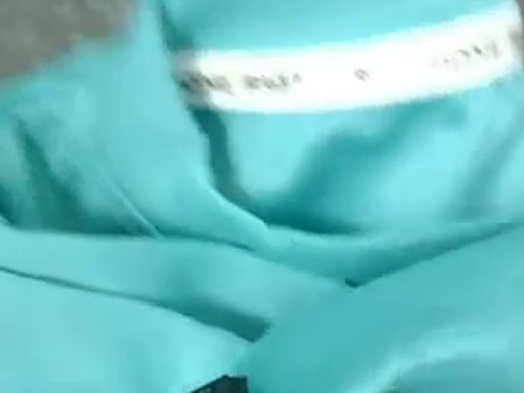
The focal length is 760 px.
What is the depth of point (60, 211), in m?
0.15
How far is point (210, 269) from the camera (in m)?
0.15
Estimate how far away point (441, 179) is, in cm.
14.6
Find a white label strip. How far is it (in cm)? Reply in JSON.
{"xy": [342, 72], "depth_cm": 14.7}
